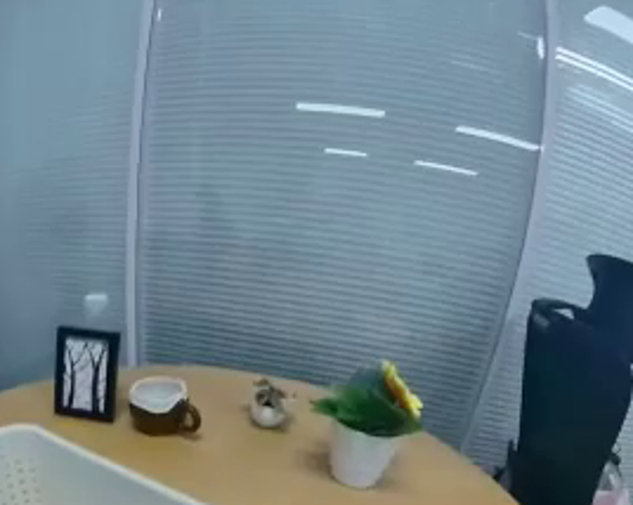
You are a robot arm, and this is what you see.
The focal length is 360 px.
Quick one: depth of the spot at column 138, row 119?
(A) 51.5 centimetres
(B) 96.7 centimetres
Answer: B
What is the distance between the camera and the spot at column 312, row 175?
(A) 58.4 centimetres
(B) 94.9 centimetres
(C) 36.0 centimetres
(D) 22.2 centimetres
Answer: B
Compute the norm of the vector from the spot at column 171, row 97 to the spot at column 355, row 199.
(A) 36.2 centimetres
(B) 56.7 centimetres
Answer: B
Depth estimate for the spot at column 161, row 307, please.
(A) 98.8 centimetres
(B) 53.2 centimetres
Answer: A
